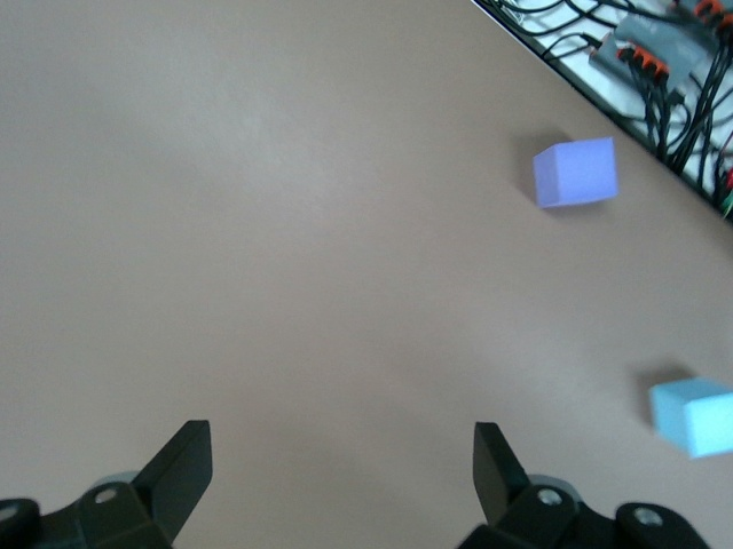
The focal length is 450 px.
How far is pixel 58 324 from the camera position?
1.696 ft

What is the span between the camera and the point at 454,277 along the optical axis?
518 millimetres

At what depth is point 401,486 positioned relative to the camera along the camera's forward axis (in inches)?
21.04

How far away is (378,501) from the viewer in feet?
1.756

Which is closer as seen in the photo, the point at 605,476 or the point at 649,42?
the point at 649,42

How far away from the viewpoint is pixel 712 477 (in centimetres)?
53.8

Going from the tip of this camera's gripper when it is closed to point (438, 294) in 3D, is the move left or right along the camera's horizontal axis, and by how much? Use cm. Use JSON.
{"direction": "right", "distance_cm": 9.0}

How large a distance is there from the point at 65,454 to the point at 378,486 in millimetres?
377

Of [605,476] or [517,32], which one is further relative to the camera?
[605,476]

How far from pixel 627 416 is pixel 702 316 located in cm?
15.0

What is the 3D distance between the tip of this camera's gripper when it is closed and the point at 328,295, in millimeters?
359

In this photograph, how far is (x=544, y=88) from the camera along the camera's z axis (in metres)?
0.506

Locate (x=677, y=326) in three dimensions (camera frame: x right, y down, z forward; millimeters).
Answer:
(367, 56, 525)

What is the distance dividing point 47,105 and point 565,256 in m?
0.620

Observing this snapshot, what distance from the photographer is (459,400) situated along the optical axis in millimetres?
528

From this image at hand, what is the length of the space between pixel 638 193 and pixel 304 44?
423 millimetres

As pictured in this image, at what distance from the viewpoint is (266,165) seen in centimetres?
50.8

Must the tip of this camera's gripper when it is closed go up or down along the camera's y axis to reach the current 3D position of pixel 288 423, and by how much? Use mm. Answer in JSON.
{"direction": "down", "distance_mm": 110}

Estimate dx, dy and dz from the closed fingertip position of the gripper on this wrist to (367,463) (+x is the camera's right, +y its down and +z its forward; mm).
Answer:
(7, 160, 368)

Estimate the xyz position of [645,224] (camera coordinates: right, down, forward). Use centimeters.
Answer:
(32.3, -6.4, 51.8)

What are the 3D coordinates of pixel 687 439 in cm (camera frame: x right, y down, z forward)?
(34.5, 17.4, 47.8)

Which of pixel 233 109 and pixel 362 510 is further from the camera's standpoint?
pixel 362 510

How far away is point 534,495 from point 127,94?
57.0 centimetres

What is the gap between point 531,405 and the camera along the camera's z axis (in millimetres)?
529

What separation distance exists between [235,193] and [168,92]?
0.137 metres
